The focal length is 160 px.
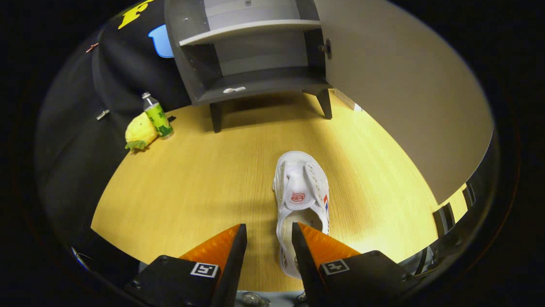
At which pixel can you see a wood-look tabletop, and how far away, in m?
(186, 182), 0.324 m

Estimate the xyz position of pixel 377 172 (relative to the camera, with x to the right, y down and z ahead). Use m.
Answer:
(0.213, 0.042, 0.273)

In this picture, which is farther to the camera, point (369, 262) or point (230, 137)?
point (230, 137)

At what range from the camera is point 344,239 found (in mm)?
192

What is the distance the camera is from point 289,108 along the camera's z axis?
0.499 m

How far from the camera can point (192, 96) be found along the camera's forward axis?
1.153 feet

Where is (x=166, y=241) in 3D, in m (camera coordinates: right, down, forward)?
(-0.208, 0.196, 0.214)

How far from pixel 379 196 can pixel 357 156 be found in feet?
0.368

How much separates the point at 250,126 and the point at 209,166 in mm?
180

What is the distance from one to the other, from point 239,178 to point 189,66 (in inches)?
13.92

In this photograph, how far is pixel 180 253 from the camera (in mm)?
196

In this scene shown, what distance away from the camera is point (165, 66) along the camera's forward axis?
0.530 meters

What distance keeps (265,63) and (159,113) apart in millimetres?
437

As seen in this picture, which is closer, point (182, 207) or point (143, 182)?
point (182, 207)

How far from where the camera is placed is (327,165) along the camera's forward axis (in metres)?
0.307

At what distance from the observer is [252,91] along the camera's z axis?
34.7 centimetres

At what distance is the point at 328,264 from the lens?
2.44 inches

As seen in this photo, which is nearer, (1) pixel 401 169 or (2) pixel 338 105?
(1) pixel 401 169
